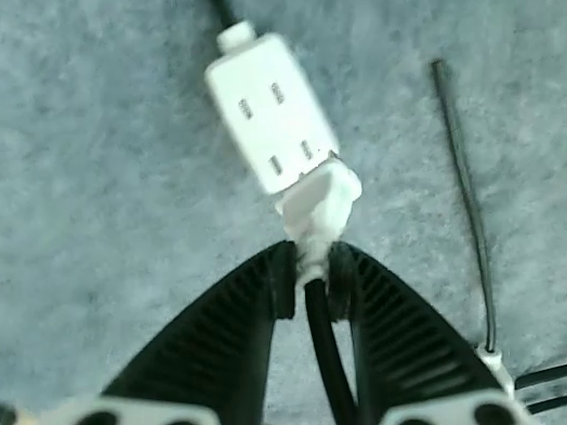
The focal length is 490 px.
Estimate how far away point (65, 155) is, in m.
0.179
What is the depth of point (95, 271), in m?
0.199
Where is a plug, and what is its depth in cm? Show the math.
Pixel: (264, 98)
Endpoints: (226, 125), (308, 81)
Size in pixels = √((308 - 226)² + (125 - 81)²) = 93 px
Real size ≈ 3.1 cm
Distance from the camera = focal length · real size / size in pixels = 490 · 3.1 / 93 = 16.3 cm
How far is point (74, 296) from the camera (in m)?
0.202
